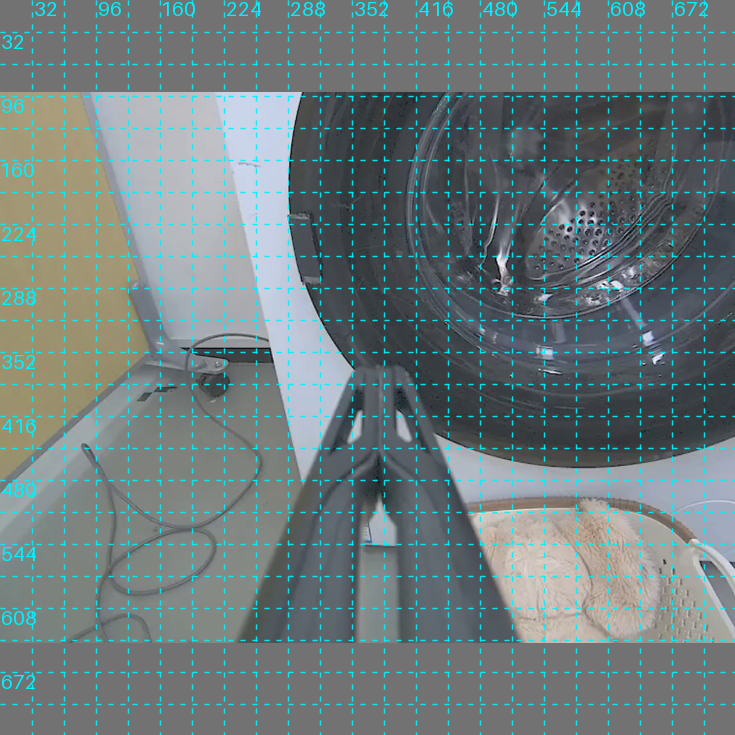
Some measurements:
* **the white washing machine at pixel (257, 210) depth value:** 0.432 m
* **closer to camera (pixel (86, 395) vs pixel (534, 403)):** pixel (534, 403)
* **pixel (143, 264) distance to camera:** 1.102 m
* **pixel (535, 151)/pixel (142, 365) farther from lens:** pixel (142, 365)
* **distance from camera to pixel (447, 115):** 0.383 m
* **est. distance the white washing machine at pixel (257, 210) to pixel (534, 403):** 0.319 m
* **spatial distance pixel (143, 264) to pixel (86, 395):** 0.321 m
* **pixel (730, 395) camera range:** 0.407 m
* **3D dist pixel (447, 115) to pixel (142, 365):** 1.000 m
